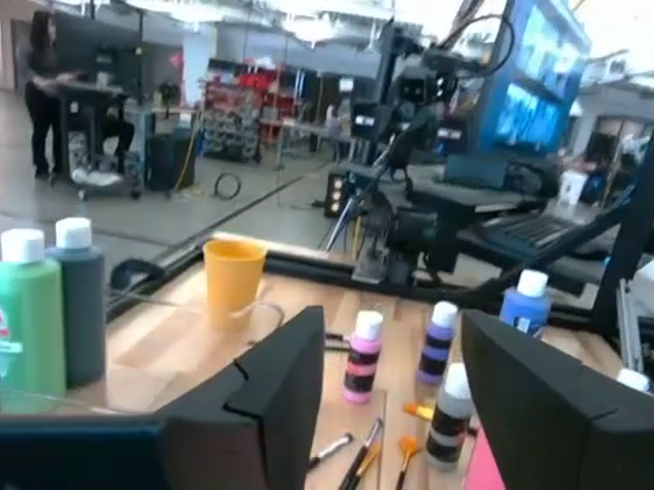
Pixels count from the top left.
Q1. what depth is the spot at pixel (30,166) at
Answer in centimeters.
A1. ~326 centimeters

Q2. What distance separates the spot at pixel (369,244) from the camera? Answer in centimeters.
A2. ~78 centimeters

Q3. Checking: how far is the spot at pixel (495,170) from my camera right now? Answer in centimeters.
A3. ~111 centimeters

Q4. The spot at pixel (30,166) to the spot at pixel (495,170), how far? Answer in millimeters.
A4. ~3358 millimeters

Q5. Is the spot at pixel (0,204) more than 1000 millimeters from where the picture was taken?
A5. Yep

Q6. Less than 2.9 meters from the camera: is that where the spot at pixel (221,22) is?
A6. Nope

